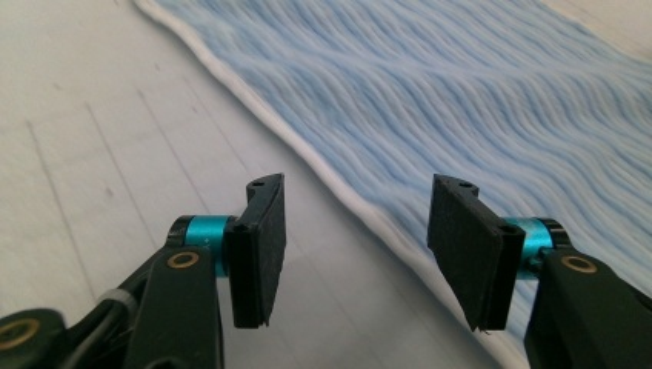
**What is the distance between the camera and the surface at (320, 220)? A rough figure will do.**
approximately 124 millimeters

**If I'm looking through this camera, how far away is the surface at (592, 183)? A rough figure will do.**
approximately 163 millimeters

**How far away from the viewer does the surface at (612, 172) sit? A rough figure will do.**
approximately 171 millimeters

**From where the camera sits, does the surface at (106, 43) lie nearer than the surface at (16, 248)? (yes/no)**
no

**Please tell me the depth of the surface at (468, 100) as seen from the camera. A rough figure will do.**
approximately 172 millimeters

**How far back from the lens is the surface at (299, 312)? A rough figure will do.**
approximately 104 millimeters

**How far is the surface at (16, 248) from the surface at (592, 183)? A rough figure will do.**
approximately 234 millimeters

